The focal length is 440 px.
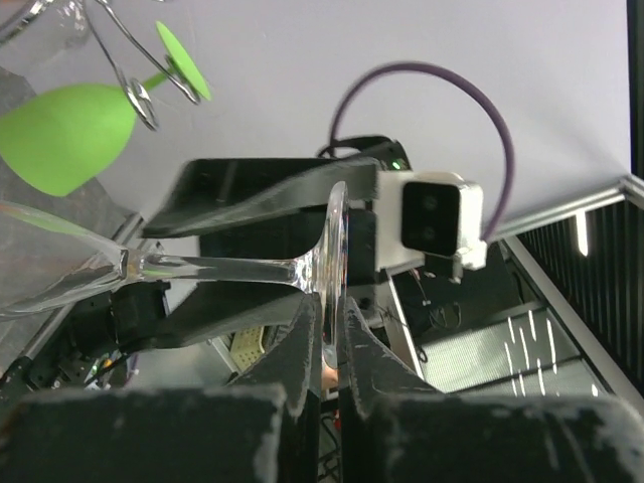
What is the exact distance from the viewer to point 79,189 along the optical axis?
0.721 metres

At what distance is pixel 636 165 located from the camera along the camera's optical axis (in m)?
2.586

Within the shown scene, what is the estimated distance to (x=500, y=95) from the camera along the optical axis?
2.450 feet

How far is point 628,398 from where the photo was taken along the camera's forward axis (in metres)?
3.191

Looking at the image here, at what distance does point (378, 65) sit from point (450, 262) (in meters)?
0.567

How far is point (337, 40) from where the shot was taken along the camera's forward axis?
701 mm

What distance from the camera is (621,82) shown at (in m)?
0.738

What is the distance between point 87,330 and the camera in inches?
22.83

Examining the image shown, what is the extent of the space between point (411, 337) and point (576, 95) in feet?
2.179

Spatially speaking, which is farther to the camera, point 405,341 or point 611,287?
point 611,287

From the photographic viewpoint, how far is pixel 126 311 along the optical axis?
1.834 feet

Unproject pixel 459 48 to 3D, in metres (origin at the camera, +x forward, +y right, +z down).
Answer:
(0.708, 0.228, -0.319)

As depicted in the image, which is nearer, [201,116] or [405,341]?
[201,116]

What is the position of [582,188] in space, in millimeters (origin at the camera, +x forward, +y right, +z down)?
(841, 519, -105)

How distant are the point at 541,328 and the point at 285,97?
170.02 inches

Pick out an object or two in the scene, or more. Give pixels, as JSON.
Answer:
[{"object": "stem", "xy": [209, 268]}]

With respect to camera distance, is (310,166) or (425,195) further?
(425,195)

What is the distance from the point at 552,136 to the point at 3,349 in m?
0.897
